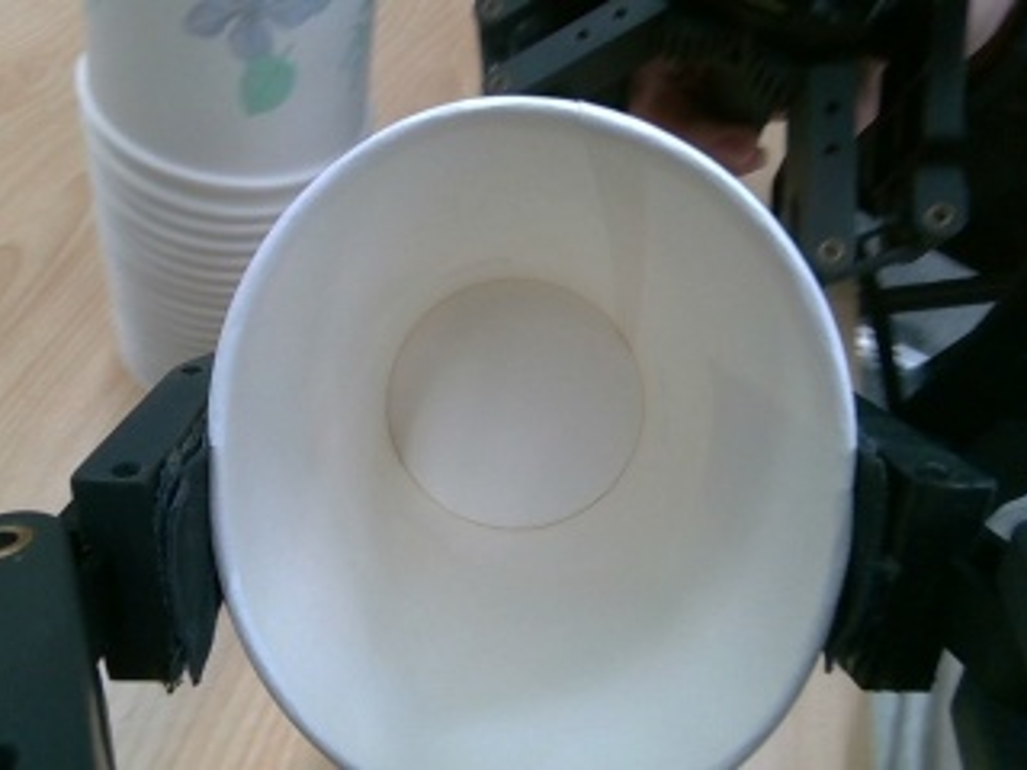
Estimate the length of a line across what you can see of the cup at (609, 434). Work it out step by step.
True span ≈ 6.9 cm
Edge pixels: (210, 434), (852, 434)
Apparent span = 852 - 210 = 642 px
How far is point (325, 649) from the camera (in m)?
0.082
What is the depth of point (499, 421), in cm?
11.9
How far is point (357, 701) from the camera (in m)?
0.080
